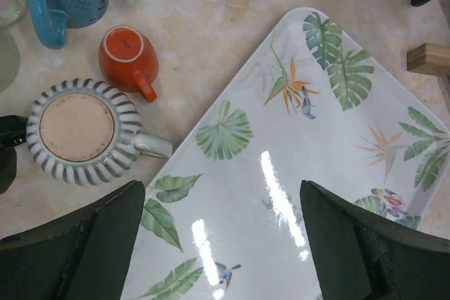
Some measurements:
Along the camera's axes, how far is it from the orange mug at pixel (x=127, y=57) to the striped mug at pixel (x=77, y=130) in each of left/right, up/down and forward/back? Round it.
=> Left 3 centimeters, down 7 centimeters, back 4 centimeters.
Which is it for the striped mug at pixel (x=77, y=130) to reach the leaf-print tray at pixel (x=328, y=159): farther from the camera, or closer to it?
=> Farther.
In this image, should the gripper shift left or right to widen the gap between itself and the leaf-print tray at pixel (x=328, y=159)?
=> Left.
